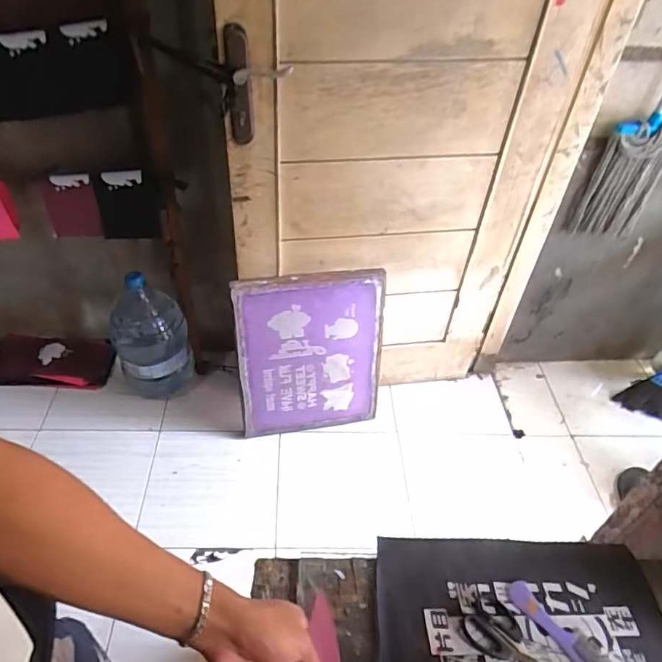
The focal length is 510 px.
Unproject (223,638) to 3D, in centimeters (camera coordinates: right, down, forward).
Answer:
(-8.8, 25.1, 40.4)

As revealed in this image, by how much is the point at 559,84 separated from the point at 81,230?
127.8 centimetres

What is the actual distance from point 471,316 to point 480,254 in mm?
251

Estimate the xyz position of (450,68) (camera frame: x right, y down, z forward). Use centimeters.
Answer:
(25.1, -55.4, 110.1)

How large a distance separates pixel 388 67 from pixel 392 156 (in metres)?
0.205

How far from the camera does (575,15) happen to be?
3.386ft

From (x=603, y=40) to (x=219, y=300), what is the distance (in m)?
1.185

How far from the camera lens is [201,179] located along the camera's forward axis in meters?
1.378

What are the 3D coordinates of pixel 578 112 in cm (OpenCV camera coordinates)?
(57.6, -50.9, 122.6)

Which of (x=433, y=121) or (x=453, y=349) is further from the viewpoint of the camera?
(x=453, y=349)

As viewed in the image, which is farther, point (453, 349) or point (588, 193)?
point (453, 349)

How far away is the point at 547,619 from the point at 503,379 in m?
1.276

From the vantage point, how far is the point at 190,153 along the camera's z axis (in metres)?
1.338

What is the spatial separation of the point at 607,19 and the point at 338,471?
4.443 feet

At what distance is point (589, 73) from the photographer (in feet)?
3.746

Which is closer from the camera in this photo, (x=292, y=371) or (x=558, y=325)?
(x=292, y=371)

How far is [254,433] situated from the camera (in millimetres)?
1676

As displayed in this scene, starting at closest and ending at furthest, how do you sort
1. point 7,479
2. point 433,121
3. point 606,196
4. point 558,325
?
point 7,479 < point 433,121 < point 606,196 < point 558,325

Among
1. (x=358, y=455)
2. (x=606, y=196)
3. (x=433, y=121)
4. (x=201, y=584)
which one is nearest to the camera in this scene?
(x=201, y=584)

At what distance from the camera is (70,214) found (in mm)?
1420

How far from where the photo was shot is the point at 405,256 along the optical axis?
4.844 feet

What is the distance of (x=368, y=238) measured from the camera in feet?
4.644

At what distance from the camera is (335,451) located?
1709 mm
